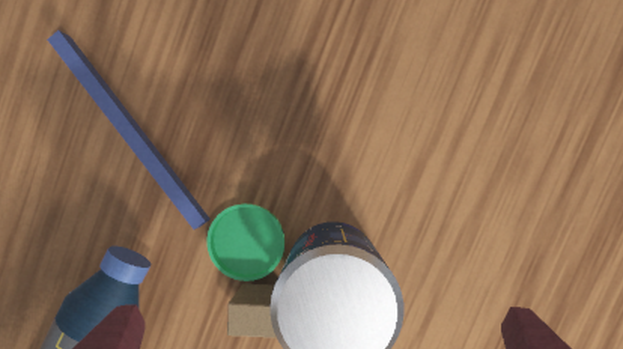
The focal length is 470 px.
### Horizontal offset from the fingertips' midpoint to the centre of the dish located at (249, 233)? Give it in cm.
5.8

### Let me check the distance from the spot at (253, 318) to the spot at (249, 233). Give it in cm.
7.2

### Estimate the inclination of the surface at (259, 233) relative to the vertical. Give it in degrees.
90

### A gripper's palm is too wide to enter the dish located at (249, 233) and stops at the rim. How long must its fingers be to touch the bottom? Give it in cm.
0.9

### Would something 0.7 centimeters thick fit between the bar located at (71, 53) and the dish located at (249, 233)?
No

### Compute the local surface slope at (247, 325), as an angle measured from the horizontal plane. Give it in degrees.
0

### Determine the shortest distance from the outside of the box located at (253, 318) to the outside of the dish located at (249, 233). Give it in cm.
0.4

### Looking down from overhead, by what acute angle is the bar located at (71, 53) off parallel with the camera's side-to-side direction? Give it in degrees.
53

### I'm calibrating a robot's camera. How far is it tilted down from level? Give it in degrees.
88

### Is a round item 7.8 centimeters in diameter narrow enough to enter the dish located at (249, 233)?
No

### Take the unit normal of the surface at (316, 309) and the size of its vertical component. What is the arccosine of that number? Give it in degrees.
0

